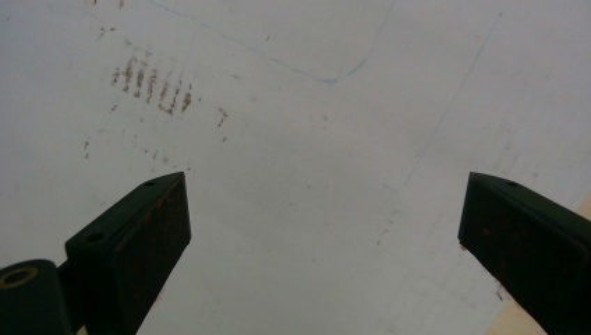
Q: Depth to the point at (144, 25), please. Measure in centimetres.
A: 24.3 cm.
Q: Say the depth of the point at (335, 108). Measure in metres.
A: 0.232 m.
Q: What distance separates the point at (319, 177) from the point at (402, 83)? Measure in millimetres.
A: 94 mm.
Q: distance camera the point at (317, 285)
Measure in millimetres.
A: 261 mm.
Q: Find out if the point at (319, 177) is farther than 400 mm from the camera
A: No.
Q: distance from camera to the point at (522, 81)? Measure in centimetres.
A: 21.2 cm.
